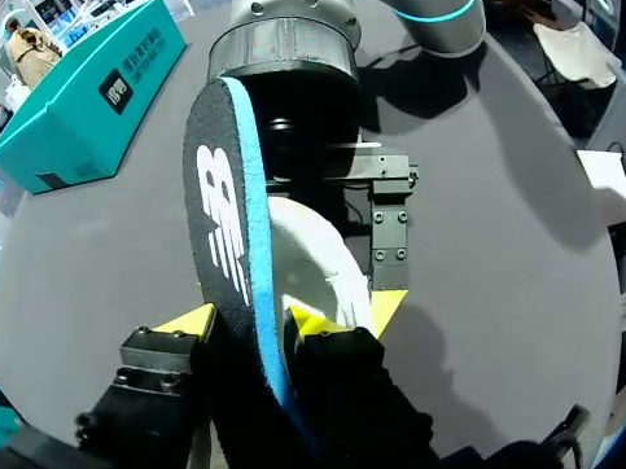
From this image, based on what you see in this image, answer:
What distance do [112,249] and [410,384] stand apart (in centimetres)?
31.2

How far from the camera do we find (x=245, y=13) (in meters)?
0.127

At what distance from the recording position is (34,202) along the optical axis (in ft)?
1.040

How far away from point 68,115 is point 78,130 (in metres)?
0.024

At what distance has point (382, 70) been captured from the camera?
0.978ft

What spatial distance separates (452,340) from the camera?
0.170m

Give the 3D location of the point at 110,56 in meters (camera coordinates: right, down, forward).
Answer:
(-0.275, -0.250, 0.245)

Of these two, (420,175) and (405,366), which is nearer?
(405,366)

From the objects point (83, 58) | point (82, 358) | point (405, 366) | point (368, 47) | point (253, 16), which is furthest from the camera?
point (83, 58)

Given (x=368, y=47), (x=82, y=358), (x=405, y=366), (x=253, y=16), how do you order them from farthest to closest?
(x=368, y=47)
(x=82, y=358)
(x=405, y=366)
(x=253, y=16)

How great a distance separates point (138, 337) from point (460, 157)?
0.904ft

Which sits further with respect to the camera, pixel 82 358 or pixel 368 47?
pixel 368 47

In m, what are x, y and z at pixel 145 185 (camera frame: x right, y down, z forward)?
(-0.195, -0.055, 0.275)

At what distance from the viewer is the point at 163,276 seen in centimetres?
22.2

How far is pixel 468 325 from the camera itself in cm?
17.2

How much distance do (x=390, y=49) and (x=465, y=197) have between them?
0.251 m

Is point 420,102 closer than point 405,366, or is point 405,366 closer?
point 405,366

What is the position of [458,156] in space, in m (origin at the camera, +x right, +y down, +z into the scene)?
(0.143, -0.070, 0.231)

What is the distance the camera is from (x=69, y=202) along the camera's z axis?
0.960 feet

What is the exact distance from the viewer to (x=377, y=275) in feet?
0.470

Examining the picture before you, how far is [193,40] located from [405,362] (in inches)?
26.17

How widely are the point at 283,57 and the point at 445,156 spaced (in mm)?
206

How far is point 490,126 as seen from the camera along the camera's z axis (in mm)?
239
